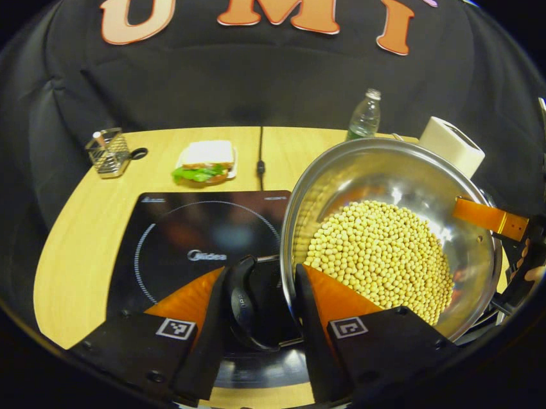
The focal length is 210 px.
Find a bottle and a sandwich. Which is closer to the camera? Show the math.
Bottle: at (365, 121), depth ≈ 39.4 cm
Sandwich: at (207, 157), depth ≈ 43.5 cm
Depths: 39.4 < 43.5
Answer: bottle
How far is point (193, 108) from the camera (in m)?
0.586
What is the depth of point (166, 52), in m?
0.437
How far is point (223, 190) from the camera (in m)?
0.396
